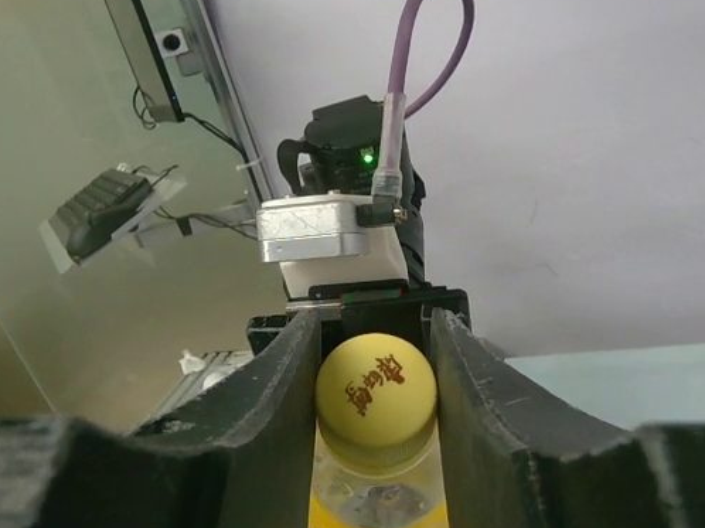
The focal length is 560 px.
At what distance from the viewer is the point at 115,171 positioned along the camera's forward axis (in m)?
1.021

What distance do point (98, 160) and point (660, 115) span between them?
98.0cm

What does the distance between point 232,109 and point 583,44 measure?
0.505 metres

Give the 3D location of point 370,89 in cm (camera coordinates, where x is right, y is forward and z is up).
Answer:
(2.6, 79.5, 25.1)

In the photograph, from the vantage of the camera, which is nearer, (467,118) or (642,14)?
(642,14)

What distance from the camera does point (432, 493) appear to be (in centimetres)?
15.5

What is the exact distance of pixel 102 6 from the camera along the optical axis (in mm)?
921

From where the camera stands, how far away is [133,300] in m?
1.266

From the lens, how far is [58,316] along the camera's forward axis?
1.378 metres

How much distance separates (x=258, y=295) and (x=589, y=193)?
66.2 centimetres

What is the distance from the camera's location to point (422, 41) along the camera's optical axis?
2.448ft

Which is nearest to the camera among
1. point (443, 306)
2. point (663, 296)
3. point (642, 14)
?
point (443, 306)

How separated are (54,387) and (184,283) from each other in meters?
0.624

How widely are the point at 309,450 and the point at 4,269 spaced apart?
1477 millimetres

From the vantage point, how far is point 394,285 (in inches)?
10.70

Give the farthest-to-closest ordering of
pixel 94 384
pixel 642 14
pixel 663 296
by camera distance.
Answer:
pixel 94 384
pixel 663 296
pixel 642 14

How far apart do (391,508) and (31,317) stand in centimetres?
149.2

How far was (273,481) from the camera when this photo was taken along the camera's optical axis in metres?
0.084

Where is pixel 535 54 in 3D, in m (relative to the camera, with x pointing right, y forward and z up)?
(0.242, 0.710, 0.276)

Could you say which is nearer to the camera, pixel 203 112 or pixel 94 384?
pixel 203 112

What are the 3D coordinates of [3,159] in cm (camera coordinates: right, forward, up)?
(-71.9, 116.8, 21.6)

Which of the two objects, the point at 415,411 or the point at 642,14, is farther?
the point at 642,14

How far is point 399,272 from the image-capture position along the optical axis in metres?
0.272
